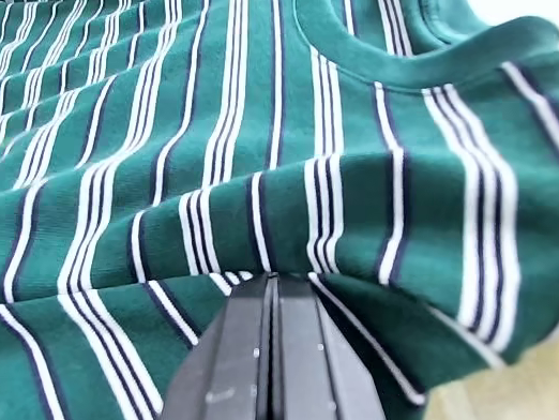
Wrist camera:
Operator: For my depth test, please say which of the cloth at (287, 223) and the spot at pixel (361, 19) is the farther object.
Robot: The spot at pixel (361, 19).
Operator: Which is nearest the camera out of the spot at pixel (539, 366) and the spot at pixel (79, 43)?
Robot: The spot at pixel (539, 366).
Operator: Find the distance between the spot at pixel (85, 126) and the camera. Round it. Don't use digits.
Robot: Six inches.
